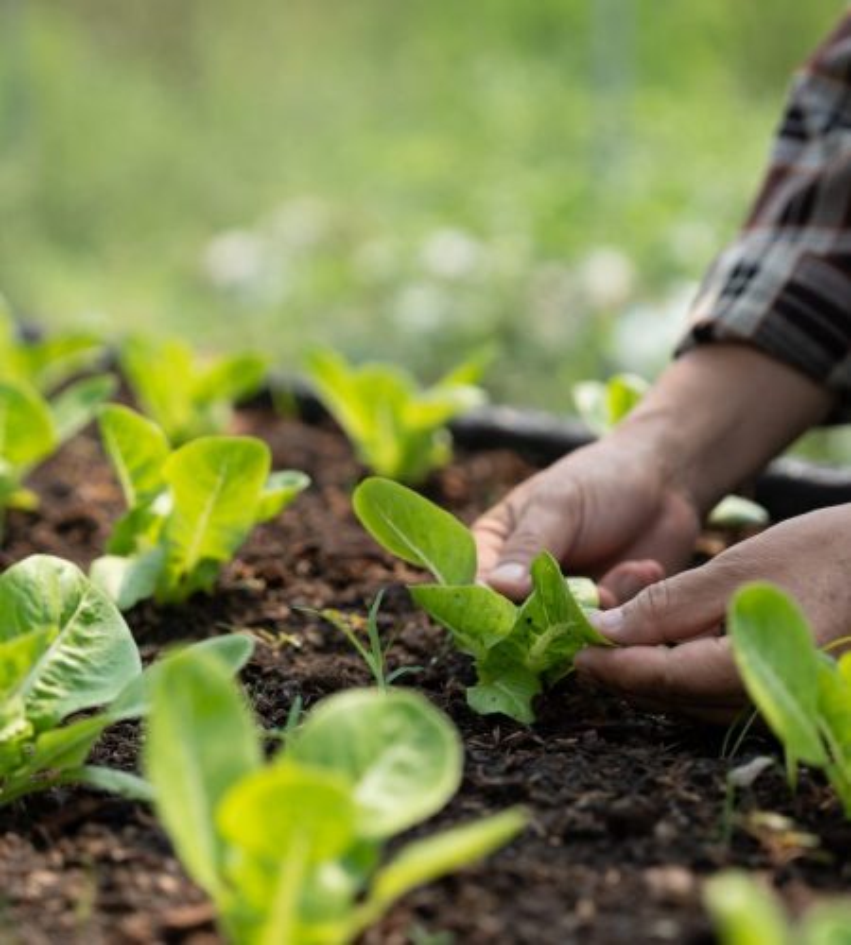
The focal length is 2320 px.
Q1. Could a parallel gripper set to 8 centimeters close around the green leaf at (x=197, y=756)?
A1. Yes.

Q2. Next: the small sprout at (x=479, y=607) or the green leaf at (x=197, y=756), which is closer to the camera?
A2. The green leaf.

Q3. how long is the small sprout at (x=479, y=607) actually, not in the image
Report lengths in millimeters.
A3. 118 millimeters.

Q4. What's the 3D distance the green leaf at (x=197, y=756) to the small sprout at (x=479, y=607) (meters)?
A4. 0.217 meters.

